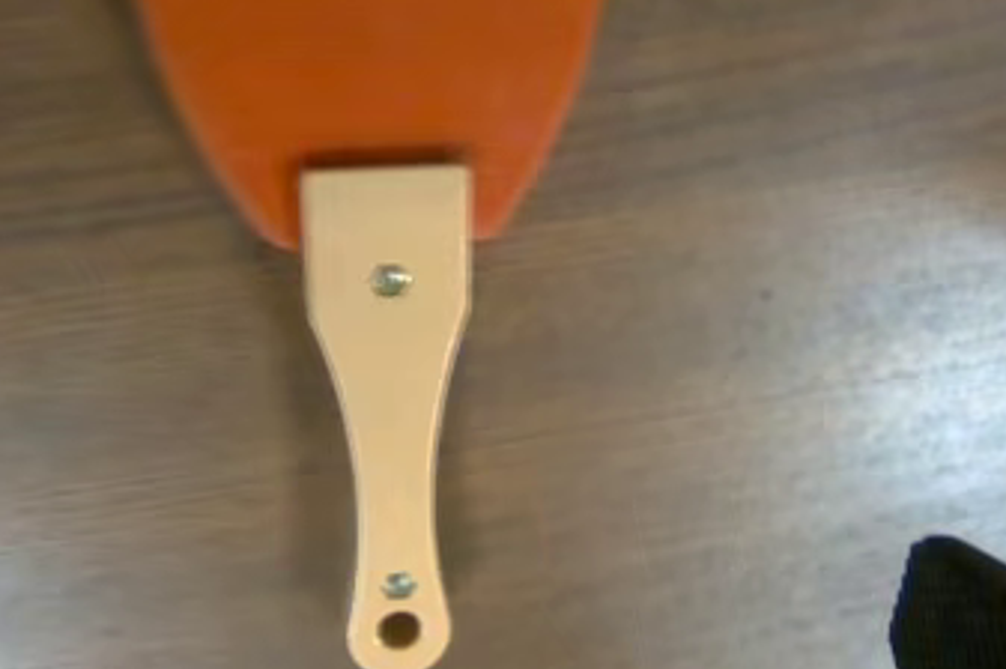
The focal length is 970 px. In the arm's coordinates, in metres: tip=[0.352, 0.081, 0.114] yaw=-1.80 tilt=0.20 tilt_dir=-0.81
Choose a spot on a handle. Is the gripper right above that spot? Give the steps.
Handle: pixel (386, 216)
Spot straight below the gripper: (381, 263)
Gap right in the picture ≈ 0.001 m
Gap up in the picture ≈ 0.009 m
Picture right, in the arm's axes = (cos(yaw), sin(yaw)) = (cos(-1.80), sin(-1.80)) = (-0.227, -0.974)
Picture up, in the arm's axes = (-sin(yaw), cos(yaw)) = (0.974, -0.227)
Move = gap right * picture right + gap up * picture up = 0.001 * (-0.227, -0.974) + 0.009 * (0.974, -0.227) = (0.009, -0.003) m
New position = tip + move = (0.352, 0.081) + (0.009, -0.003) = (0.361, 0.078) m
Distance to move = sqrt(0.009^2 + (-0.003)^2) = 0.009 m
Lined up (within 0.02 m)? 0.009 < 0.02, so yes
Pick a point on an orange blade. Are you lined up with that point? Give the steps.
Orange blade: pixel (371, 22)
Spot straight below the gripper: (381, 263)
Gap right in the picture ≈ -0.002 m
Gap up in the picture ≈ 0.048 m
Picture right, in the arm's axes = (cos(yaw), sin(yaw)) = (cos(-1.80), sin(-1.80)) = (-0.227, -0.974)
Picture up, in the arm's axes = (-sin(yaw), cos(yaw)) = (0.974, -0.227)
Move = gap right * picture right + gap up * picture up = -0.002 * (-0.227, -0.974) + 0.048 * (0.974, -0.227) = (0.047, -0.009) m
New position = tip + move = (0.352, 0.081) + (0.047, -0.009) = (0.399, 0.072) m
Distance to move = sqrt(0.047^2 + (-0.009)^2) = 0.048 m
Lined up (within 0.02 m)? 0.048 >= 0.02, so no
